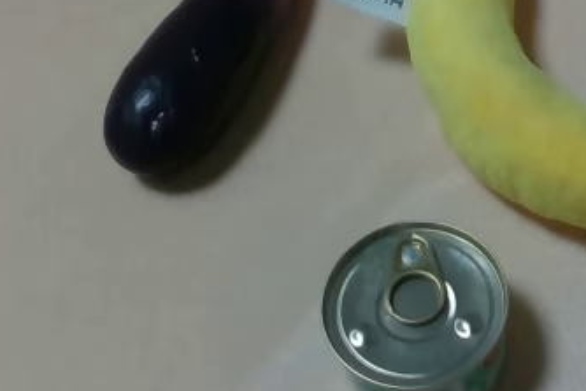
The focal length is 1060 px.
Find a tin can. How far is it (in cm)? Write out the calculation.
Location: (416, 298)
Edges: (323, 321), (506, 321)
Size in pixels = 506 - 323 = 183 px
Physical size ≈ 6.1 cm
Distance = focal length · physical size / size in pixels = 1060 · 6.1 / 183 = 35.3 cm
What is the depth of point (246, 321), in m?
0.41
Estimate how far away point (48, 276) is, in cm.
42.8
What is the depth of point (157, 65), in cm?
42.1
